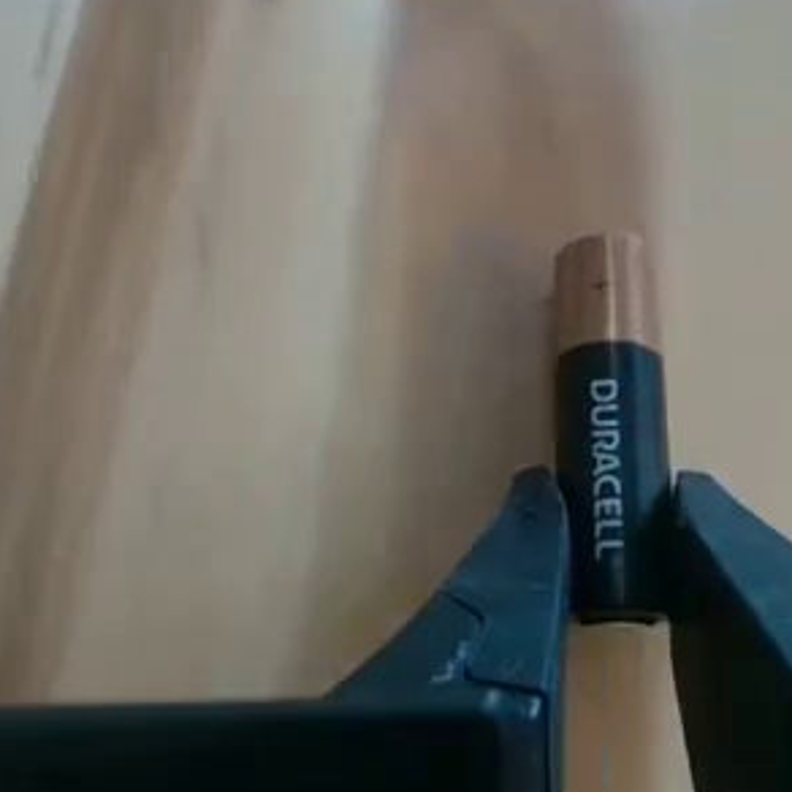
Please tell me the depth of the copper-and-black battery as seen from the camera. Reply in plain English.
That's 102 millimeters.
gripper aperture needed for the copper-and-black battery? Reply in plain English.
Around 13 millimeters across.
How long is the copper-and-black battery, measured along its longest visible side? Reply in plain English.
46 millimeters.
